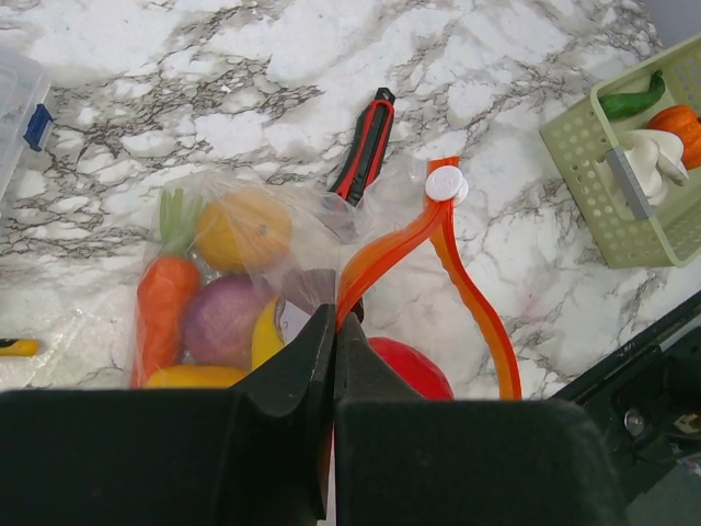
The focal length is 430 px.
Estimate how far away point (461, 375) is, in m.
0.42
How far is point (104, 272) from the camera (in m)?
0.32
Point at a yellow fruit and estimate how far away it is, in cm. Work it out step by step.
Position in the image: (244, 227)
Endpoints: (243, 190), (243, 272)
Apparent size = 272 - 190 = 82 px
Real size ~ 5.9 cm
Depth = focal length * real size / apparent size = 430 * 5.9 / 82 = 30.9 cm
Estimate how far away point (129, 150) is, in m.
0.34
